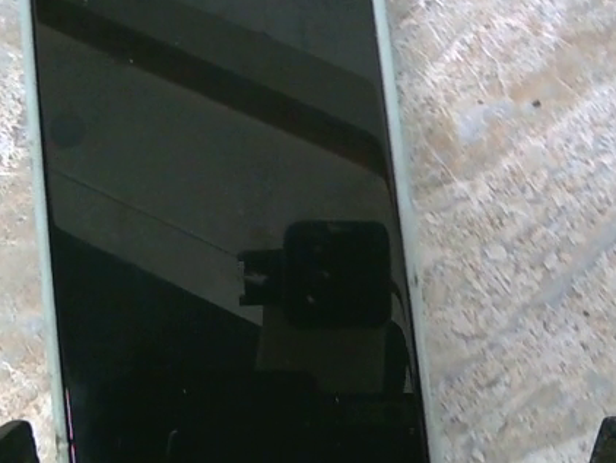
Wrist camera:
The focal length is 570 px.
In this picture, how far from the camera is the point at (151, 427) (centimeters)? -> 10.8 cm from the camera.
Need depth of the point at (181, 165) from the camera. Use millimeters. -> That's 112 mm.
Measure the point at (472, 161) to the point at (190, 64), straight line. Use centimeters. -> Somewhere around 6.3 cm.
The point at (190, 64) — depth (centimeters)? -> That's 11.4 cm.
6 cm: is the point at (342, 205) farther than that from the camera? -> Yes.
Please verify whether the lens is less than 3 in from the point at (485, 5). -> No.
